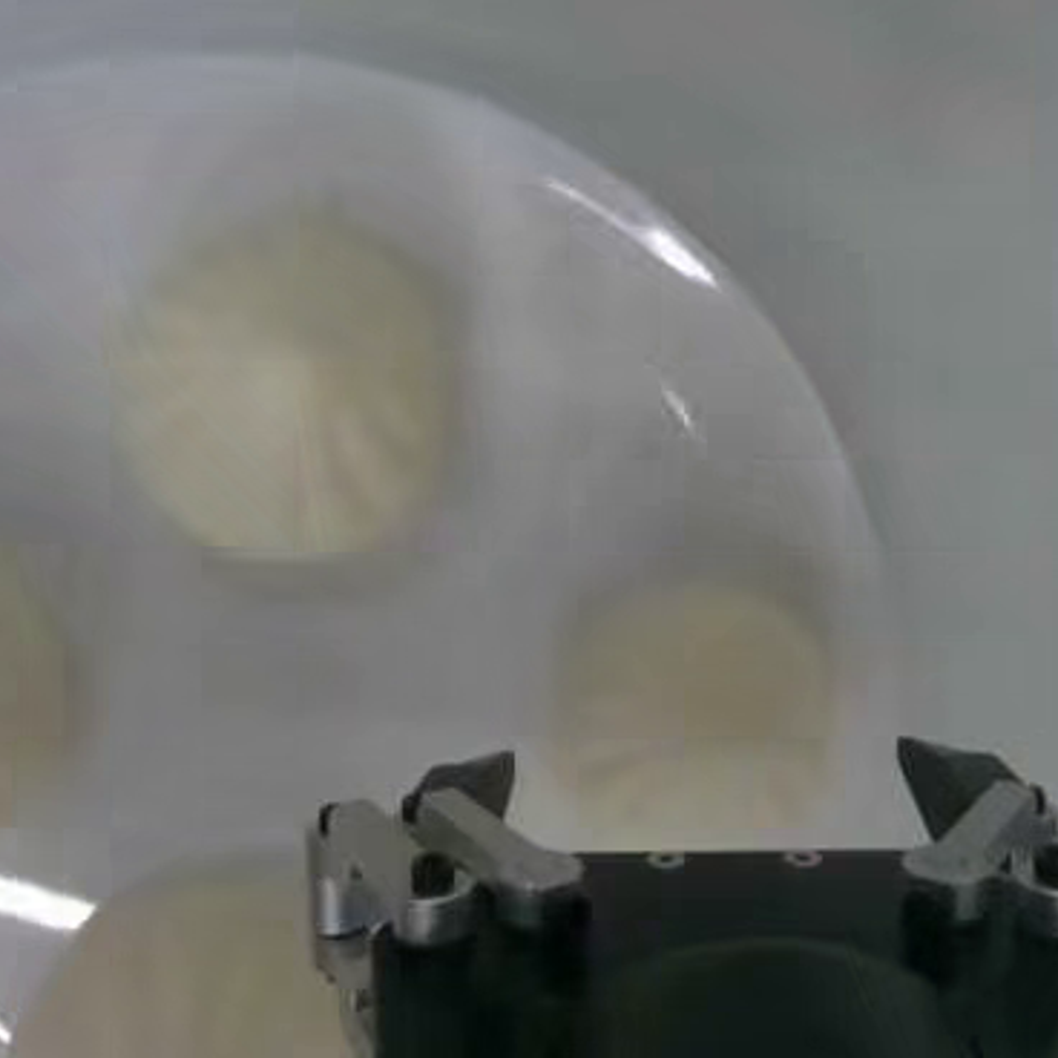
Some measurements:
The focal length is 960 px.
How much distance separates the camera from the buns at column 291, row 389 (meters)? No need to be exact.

Close to 0.25 m.

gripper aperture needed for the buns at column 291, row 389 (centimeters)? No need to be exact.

8 cm wide.

